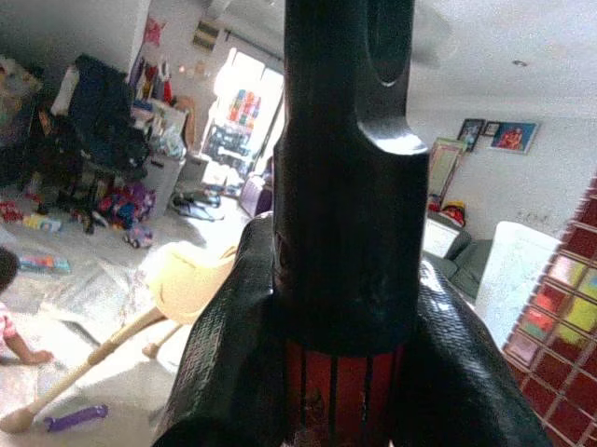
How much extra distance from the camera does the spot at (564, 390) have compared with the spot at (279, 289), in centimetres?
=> Around 49.6 centimeters.
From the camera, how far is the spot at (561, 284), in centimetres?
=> Around 60.3 centimeters.
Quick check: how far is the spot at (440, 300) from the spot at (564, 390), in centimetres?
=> Around 65.6 centimeters.
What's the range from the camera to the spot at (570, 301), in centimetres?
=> Around 58.4 centimeters.
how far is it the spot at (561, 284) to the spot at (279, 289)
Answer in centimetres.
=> Around 69.1 centimeters.
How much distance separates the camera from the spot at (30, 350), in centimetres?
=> Around 123.4 centimeters.
